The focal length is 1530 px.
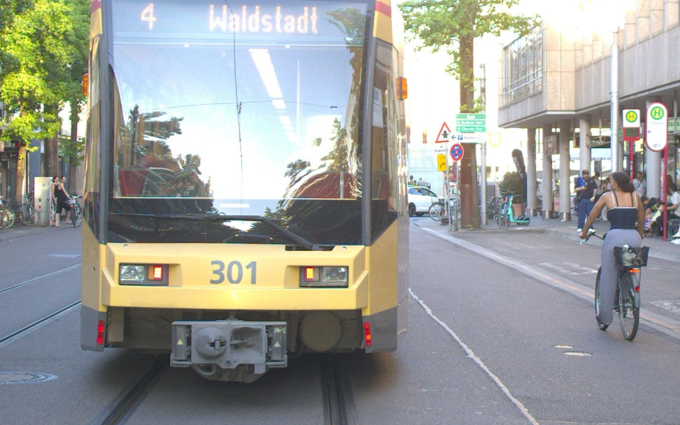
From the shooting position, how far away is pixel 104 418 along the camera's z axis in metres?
10.1

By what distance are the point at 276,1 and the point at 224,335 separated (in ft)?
7.93

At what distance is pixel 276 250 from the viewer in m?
10.2

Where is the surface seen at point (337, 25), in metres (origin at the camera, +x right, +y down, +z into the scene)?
(-0.01, -1.30, 10.69)

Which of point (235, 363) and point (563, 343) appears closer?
point (235, 363)

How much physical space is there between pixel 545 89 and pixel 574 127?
180 cm

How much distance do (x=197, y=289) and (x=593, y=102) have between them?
142 ft

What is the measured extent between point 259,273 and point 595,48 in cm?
4404

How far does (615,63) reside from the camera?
47.9 m

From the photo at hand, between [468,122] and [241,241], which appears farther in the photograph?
[468,122]

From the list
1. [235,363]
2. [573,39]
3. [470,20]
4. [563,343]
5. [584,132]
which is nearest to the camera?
[235,363]

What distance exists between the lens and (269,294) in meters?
9.94

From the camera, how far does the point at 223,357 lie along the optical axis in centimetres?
961

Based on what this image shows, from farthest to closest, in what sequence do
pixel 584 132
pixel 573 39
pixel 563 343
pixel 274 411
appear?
pixel 584 132
pixel 573 39
pixel 563 343
pixel 274 411

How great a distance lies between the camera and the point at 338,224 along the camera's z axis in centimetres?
1026

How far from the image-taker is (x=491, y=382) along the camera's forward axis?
473 inches

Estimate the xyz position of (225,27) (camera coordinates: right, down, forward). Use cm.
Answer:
(-80, -128, 1068)

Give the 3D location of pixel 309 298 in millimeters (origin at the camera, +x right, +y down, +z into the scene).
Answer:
(-198, 556, 9942)

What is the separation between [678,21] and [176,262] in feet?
107

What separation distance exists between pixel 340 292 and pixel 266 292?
503 mm

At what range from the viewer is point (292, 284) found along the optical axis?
32.7 ft

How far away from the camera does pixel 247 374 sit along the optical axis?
966 cm

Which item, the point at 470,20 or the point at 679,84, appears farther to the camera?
the point at 470,20
